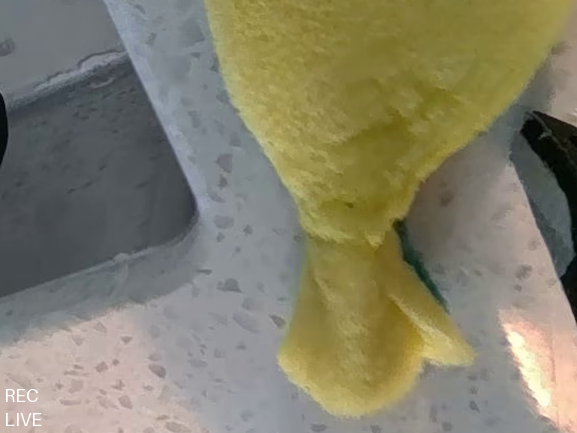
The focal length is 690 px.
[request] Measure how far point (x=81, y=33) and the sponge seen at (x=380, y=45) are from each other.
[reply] approx. 26.5cm
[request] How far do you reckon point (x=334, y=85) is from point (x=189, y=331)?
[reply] approx. 7.1cm
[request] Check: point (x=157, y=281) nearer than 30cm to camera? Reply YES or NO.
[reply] YES
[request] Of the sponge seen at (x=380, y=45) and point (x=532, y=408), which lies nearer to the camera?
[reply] the sponge seen at (x=380, y=45)
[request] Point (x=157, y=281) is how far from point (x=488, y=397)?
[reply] approx. 7.9cm
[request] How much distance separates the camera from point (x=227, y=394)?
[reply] approx. 16.2cm
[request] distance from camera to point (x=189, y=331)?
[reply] approx. 15.4cm
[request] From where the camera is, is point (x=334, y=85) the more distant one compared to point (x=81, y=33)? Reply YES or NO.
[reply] NO
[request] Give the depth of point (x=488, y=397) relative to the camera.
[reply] approx. 16.5cm
